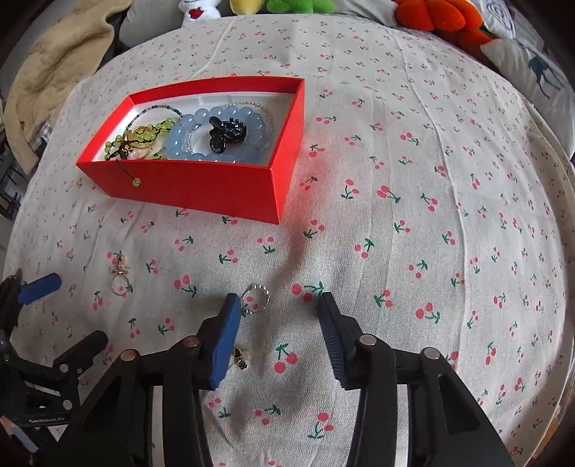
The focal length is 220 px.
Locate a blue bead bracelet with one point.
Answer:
[187,138]

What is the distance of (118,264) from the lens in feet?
0.464

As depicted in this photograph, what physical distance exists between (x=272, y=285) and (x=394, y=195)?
10.5cm

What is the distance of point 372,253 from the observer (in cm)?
12.6

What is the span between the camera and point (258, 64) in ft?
0.707

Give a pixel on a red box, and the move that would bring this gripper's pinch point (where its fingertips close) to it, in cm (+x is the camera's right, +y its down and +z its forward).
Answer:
(201, 190), offset (-4.9, -6.8, -0.6)

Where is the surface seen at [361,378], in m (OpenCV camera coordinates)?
(0.028, 0.047, 0.062)

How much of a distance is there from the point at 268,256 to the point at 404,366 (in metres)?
0.096

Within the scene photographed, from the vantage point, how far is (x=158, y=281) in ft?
0.441

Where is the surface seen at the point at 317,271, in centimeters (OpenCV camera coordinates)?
(2.1, 1.6, 12.5)

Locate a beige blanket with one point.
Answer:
(54, 72)

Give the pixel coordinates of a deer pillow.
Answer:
(535, 68)

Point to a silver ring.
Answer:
(256, 298)

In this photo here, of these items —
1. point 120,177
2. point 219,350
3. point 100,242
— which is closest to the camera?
point 219,350

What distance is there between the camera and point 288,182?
0.477 feet

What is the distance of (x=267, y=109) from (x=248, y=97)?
0.022m

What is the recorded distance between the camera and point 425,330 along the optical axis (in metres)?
0.105

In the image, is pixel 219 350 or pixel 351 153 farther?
pixel 351 153

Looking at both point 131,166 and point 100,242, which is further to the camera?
point 100,242

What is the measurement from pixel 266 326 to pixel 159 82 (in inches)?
14.32

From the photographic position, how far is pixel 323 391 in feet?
0.324

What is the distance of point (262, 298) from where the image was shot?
4.91 inches
